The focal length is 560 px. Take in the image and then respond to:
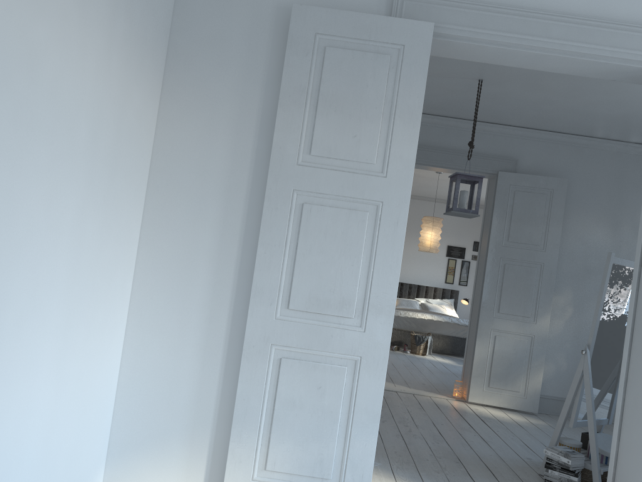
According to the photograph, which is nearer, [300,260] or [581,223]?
[300,260]

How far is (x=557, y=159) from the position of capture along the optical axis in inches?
223

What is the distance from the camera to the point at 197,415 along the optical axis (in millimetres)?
2614

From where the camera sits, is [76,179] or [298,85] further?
[298,85]

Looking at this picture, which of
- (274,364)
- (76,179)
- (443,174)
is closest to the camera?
(76,179)

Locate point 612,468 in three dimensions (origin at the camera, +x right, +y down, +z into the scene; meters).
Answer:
(1.51, 1.12, 2.87)

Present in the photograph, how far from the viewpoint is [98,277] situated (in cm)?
222

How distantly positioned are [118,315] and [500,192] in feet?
13.8

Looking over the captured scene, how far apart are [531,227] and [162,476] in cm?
427

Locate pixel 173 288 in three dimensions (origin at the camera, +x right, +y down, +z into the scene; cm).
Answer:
(-70, 18, 263)

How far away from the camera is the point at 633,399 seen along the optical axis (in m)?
2.77

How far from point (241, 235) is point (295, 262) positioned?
0.97ft

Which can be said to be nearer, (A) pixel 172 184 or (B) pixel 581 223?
(A) pixel 172 184

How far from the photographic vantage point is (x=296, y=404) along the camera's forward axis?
2.54 metres

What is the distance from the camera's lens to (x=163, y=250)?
2635 millimetres

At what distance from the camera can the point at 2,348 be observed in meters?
1.60

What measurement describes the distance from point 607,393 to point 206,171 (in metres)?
3.01

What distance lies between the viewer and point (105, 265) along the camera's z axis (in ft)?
7.45

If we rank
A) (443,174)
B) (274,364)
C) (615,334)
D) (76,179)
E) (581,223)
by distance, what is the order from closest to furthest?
(76,179) < (274,364) < (615,334) < (581,223) < (443,174)

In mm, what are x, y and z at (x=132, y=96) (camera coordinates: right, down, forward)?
(-783, -640, 2309)

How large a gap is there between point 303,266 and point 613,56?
1.77m

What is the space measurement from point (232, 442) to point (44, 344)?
1.03 m

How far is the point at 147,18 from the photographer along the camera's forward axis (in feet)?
7.73
